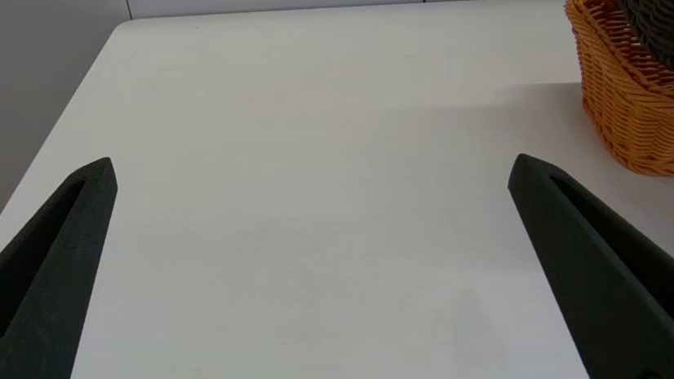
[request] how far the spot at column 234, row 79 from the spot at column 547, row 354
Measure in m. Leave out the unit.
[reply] 0.409
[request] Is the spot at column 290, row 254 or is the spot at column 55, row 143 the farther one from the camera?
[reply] spot at column 55, row 143
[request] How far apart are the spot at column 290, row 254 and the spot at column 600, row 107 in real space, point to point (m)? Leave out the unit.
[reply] 0.293
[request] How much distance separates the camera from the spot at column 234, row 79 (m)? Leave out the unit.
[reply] 0.574
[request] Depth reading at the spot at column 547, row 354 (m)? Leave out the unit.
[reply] 0.325
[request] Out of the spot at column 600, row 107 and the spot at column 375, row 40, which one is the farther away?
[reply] spot at column 375, row 40
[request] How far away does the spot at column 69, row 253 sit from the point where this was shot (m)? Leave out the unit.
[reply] 0.089
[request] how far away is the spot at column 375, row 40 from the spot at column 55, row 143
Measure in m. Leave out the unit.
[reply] 0.384
